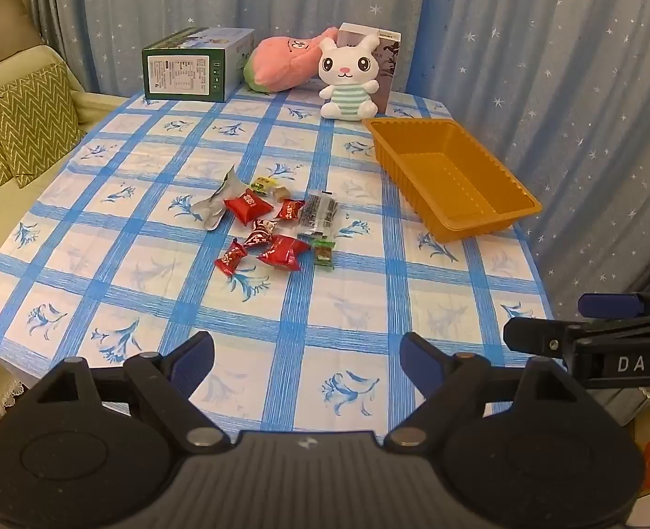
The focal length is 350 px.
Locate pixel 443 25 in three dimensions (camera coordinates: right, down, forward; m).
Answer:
(0.332, -0.640, 0.741)

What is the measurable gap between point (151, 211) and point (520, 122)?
3.036 feet

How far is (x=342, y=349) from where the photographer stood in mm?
354

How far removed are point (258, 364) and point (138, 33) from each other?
131.8cm

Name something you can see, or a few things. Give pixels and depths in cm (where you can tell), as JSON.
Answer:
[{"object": "dark clear-wrapped bar", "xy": [320, 214]}, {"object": "orange plastic tray", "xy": [493, 170], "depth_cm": 54.4}, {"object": "silver wrapper", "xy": [216, 202], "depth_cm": 43.7}, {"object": "small green-ended sweet", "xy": [323, 253], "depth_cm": 42.2}, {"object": "pink plush", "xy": [283, 63], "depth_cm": 67.1}, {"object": "green box", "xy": [186, 69], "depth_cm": 62.2}]

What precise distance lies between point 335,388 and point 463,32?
91.8cm

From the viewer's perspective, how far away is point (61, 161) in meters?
1.007

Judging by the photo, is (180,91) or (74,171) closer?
(74,171)

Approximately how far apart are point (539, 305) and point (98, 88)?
1.736m

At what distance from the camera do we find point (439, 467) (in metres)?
0.053

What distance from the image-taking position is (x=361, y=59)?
60.1cm

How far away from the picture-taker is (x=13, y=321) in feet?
0.955

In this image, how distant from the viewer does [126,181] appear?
477 mm

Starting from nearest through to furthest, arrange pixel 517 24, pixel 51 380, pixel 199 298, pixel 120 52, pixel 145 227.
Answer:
pixel 51 380 → pixel 199 298 → pixel 145 227 → pixel 517 24 → pixel 120 52

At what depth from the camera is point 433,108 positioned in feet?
2.728

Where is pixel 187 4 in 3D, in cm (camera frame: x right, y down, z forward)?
(-43.4, -83.5, 82.3)

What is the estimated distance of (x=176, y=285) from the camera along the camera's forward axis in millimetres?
373

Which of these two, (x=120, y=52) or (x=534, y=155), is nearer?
(x=534, y=155)
